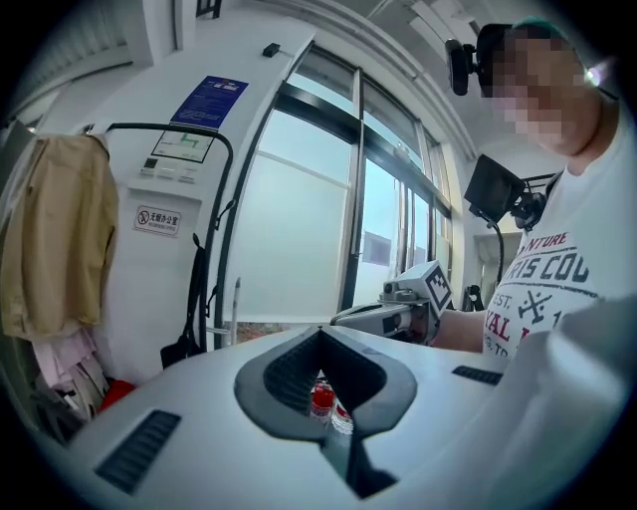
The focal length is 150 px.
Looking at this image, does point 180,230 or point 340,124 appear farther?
point 340,124

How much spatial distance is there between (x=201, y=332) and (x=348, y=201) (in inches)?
55.92

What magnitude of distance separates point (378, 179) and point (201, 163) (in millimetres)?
1694

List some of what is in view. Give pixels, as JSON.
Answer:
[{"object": "coat rack", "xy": [164, 124]}]

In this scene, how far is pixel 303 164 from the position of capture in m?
1.204

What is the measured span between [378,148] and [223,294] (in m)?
2.134

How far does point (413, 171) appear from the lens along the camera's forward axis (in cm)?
180.9

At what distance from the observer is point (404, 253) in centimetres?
170.6

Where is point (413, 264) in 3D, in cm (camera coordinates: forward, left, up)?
(175.5, -121.3, -12.1)

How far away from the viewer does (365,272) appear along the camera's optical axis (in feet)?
4.752

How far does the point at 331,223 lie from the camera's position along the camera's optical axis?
51.91 inches

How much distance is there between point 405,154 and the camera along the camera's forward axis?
169.9 cm

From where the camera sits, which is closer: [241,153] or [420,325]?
[420,325]

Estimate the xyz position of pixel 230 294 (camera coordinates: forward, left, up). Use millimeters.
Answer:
(932, 614, -271)

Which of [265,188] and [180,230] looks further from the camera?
[265,188]

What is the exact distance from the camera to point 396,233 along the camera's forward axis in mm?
1694

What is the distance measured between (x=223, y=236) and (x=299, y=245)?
0.551 metres

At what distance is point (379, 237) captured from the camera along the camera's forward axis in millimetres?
1549
